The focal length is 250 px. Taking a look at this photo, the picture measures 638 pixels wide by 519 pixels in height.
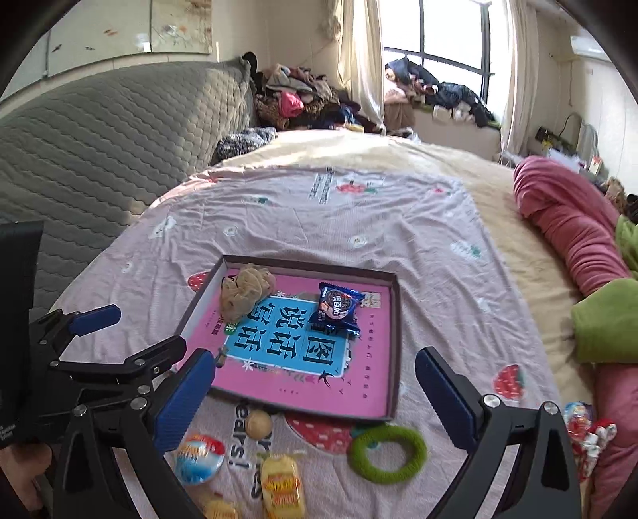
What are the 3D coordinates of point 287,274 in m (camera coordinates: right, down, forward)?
(-0.050, -0.007, 0.417)

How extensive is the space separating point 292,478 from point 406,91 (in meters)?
2.815

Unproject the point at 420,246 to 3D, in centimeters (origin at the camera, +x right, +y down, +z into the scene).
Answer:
(20.2, -6.4, 44.9)

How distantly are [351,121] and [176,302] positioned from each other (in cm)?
188.2

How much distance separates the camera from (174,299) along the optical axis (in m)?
0.385

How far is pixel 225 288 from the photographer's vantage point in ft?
1.127

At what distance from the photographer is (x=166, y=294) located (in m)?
0.392

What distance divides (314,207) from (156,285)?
0.395 m

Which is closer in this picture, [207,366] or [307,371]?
[207,366]

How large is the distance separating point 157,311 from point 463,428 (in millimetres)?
449

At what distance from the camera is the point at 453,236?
48.7cm

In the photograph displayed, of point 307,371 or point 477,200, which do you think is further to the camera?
point 477,200

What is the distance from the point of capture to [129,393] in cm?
8.4

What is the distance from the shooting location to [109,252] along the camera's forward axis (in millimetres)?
452

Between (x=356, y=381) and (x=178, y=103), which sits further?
(x=178, y=103)

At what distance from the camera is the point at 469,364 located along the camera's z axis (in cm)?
28.3

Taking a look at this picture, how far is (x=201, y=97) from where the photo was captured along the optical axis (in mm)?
855
